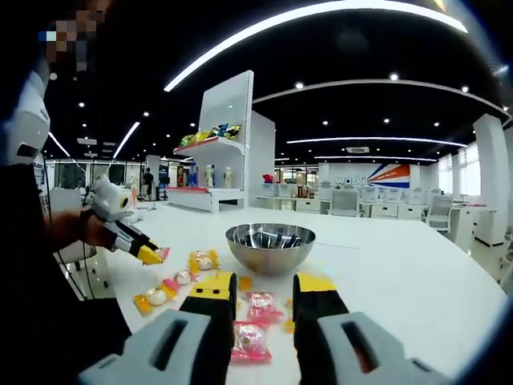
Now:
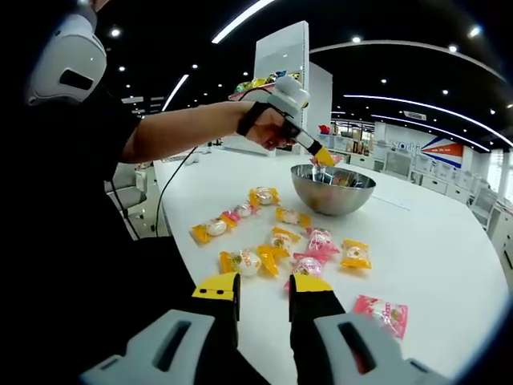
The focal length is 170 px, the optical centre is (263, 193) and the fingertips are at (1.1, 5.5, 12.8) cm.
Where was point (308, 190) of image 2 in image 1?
[245, 255]
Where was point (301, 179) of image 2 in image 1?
[237, 244]
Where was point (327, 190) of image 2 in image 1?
[264, 254]
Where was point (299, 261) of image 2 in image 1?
[239, 330]
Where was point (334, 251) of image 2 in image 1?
[277, 313]
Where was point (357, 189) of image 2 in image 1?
[295, 248]
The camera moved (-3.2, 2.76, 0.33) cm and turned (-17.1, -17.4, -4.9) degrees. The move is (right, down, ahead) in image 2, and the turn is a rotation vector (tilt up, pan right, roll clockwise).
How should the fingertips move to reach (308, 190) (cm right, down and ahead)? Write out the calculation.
Match in image 1: (245, 255)
Lens distortion: too large to triangulate
Depth ≈ 31.3 cm
Right of the camera = (x − centre x) × depth / focal length = (308 − 263) × 31.3 / 170 = 8.3 cm
Down from the camera = (y − centre y) × depth / focal length = (190 − 193) × 31.3 / 170 = -0.6 cm
From the fingertips = (right, down, depth) − fingertips = (8.3, -0.6, 31.3) − (1.1, 5.5, 12.8) = (7.2, -6.1, 18.5) cm
Would the fingertips close on that exact spot? no
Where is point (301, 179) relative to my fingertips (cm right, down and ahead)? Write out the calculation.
Match in image 1: (237, 244)
Lens distortion: too large to triangulate
Depth ≈ 31.4 cm
Right of the camera = (x − centre x) × depth / focal length = (301 − 263) × 31.4 / 170 = 7.0 cm
Down from the camera = (y − centre y) × depth / focal length = (179 − 193) × 31.4 / 170 = -2.6 cm
From the fingertips = (right, down, depth) − fingertips = (7.0, -2.6, 31.4) − (1.1, 5.5, 12.8) = (5.9, -8.1, 18.6) cm
Would the fingertips close on that exact spot? no
